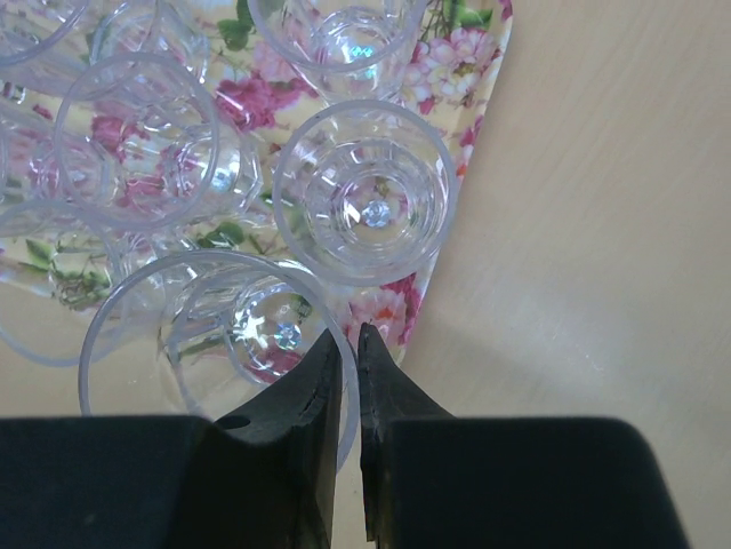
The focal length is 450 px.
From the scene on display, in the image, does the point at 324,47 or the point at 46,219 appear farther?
the point at 46,219

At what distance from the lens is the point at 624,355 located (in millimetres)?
218

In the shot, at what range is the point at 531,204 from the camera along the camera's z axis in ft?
0.72

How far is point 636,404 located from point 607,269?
0.07 m

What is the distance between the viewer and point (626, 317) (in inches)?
8.54

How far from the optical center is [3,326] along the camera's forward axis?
0.26 metres

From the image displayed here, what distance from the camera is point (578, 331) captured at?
22.0 centimetres

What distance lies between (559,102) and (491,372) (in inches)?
5.34

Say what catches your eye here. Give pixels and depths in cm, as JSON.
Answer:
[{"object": "tray", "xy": [457, 69], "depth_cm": 21.8}]

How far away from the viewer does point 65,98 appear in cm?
24.1

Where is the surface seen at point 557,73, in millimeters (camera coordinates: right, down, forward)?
(91, -98, 215)

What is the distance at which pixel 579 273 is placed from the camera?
0.717 ft

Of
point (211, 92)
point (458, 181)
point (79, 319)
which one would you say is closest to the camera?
point (458, 181)

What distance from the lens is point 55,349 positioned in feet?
0.84

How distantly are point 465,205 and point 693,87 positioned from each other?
4.64 inches

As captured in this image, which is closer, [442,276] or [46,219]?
[442,276]

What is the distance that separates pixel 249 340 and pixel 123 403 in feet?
0.29

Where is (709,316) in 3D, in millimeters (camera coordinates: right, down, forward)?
(163, 18, 212)
